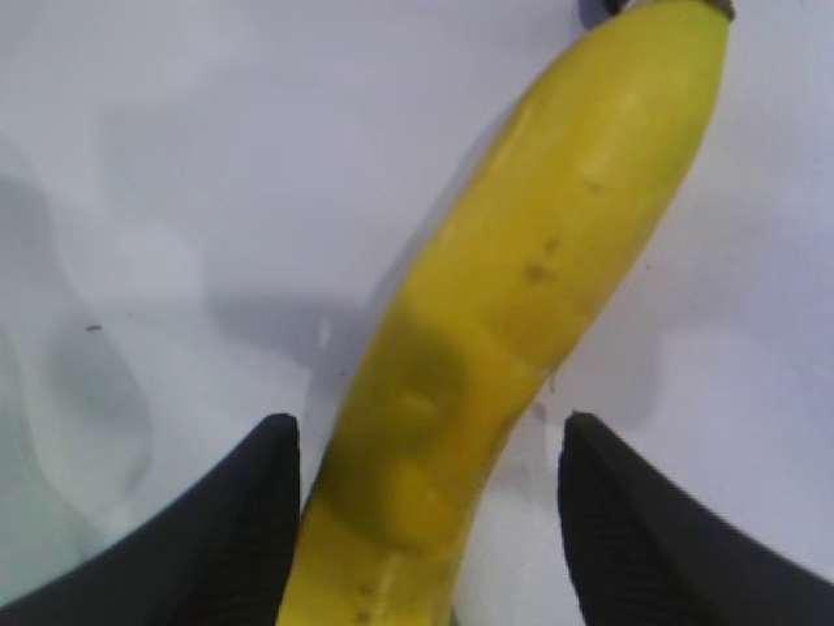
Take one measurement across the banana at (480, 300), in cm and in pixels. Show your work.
Actual span ≈ 3.1 cm
Edges: (414, 265), (571, 349)
Span in pixels = √((571 − 414)² + (349 − 265)²) = 178 px
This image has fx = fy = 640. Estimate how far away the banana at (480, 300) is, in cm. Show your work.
Depth = focal length × actual span ÷ span in pixels = 640 × 3.1 ÷ 178 = 11.1 cm
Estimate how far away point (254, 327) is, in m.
0.159
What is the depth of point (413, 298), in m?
0.110
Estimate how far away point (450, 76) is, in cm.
13.9
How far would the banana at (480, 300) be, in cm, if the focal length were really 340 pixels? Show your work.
Depth = focal length × actual span ÷ span in pixels = 340 × 3.1 ÷ 178 = 5.9 cm
